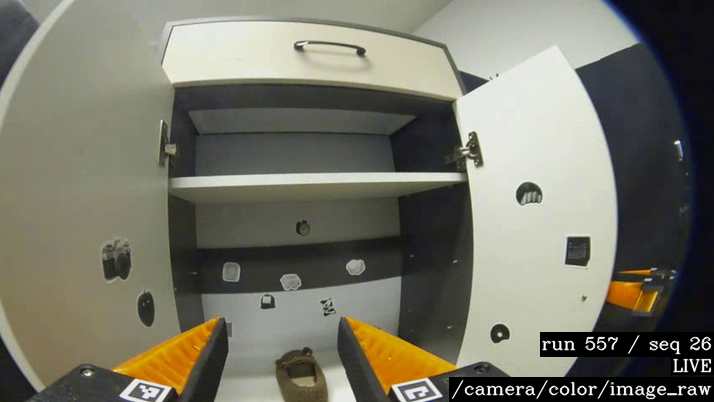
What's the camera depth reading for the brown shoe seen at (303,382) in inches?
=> about 14.9 inches
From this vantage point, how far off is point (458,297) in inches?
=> about 18.2 inches
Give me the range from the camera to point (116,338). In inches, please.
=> about 4.4 inches
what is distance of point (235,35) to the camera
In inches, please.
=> about 12.4 inches
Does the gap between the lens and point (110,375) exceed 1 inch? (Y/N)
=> Y
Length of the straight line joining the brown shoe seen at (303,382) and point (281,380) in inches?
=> about 1.7 inches
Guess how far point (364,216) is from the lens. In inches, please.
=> about 26.1 inches
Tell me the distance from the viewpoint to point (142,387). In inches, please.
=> about 1.9 inches
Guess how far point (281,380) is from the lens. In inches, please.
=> about 15.2 inches
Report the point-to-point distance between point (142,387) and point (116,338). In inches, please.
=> about 4.8 inches
